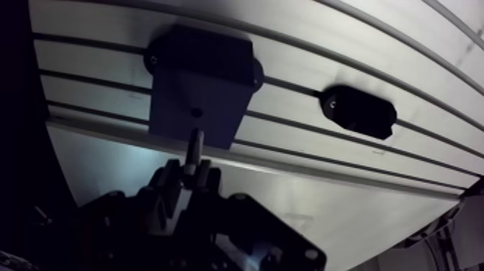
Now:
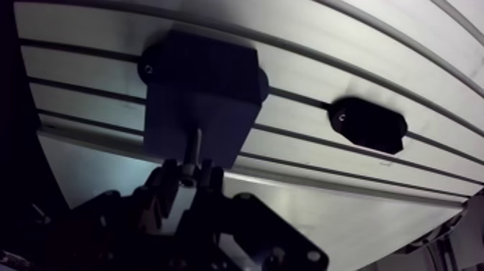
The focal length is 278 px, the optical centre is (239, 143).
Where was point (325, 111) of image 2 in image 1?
[317, 99]
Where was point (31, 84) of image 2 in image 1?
[42, 76]
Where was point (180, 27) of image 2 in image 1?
[182, 21]
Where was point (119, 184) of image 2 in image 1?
[124, 174]
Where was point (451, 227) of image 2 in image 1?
[449, 220]
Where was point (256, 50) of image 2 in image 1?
[251, 42]
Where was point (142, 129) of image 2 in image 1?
[147, 118]
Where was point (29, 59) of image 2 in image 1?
[42, 52]
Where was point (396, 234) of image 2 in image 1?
[394, 227]
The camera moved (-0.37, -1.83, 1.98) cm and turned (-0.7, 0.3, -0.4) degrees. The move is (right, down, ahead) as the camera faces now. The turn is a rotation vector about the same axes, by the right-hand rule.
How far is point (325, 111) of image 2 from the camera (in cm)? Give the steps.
Match in image 1: (317, 99)
Lens distortion: small
Without the rotation = (317, 99) rotated by (0.7, -0.3, 0.4) degrees = (316, 96)
Parallax in y = 96 - 111 = -15 px
Pixels from centre = 96 - 143 = -47 px
Depth = (focal length · move down - pixels from centre · move ahead) / parallax = (278 · (-1.83) - (-47) · 1.98) / (-15) = (-508.74 - (-93.06)) / (-15) = -415.68 / (-15) = 27.7 cm
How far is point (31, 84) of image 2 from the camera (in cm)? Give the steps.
Match in image 1: (42, 76)
Lens distortion: too large to triangulate
Depth ≈ 24.0 cm
